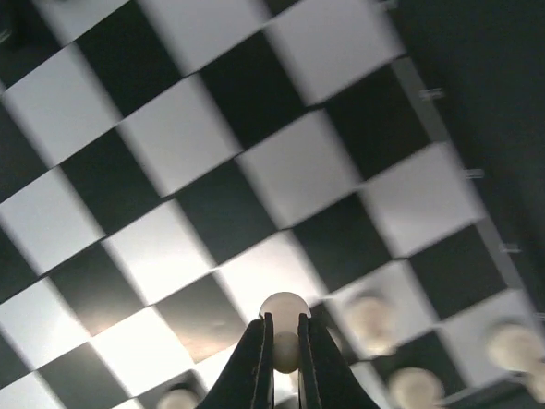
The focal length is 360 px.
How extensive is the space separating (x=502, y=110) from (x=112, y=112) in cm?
14.6

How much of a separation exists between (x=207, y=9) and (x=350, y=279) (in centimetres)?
10.8

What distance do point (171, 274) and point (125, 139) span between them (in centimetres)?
5.4

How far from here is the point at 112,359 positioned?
0.493 feet

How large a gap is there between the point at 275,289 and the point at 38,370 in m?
0.11

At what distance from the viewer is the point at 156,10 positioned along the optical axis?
123 mm

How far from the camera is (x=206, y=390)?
0.492 feet

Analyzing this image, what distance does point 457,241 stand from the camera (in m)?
0.13

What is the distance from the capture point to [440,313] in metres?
0.14

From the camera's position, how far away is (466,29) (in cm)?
13.3

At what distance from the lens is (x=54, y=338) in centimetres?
15.0

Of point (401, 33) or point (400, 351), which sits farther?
point (400, 351)

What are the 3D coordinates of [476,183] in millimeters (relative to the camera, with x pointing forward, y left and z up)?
(127, -72, 8)

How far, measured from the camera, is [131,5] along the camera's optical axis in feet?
0.41

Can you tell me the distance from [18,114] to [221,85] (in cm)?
7.7

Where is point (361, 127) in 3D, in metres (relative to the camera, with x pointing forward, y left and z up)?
(0.126, -0.031, 0.027)

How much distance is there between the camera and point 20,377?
0.509 ft

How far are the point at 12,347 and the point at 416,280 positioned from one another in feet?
0.56

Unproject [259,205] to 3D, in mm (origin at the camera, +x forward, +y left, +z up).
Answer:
(134, 5, 0)

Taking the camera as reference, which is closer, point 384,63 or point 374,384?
point 384,63
